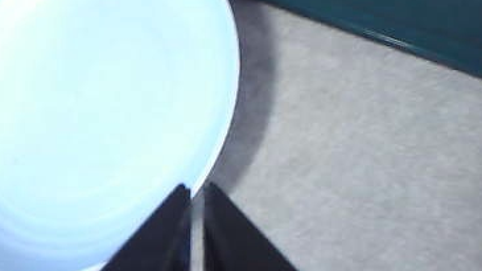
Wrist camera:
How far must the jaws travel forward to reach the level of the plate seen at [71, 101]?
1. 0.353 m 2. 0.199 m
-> 2. 0.199 m
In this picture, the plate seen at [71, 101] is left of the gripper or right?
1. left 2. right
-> 1. left
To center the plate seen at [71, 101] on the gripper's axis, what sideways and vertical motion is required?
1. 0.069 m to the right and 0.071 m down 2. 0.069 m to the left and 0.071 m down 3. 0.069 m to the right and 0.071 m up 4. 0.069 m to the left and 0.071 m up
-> 2. 0.069 m to the left and 0.071 m down
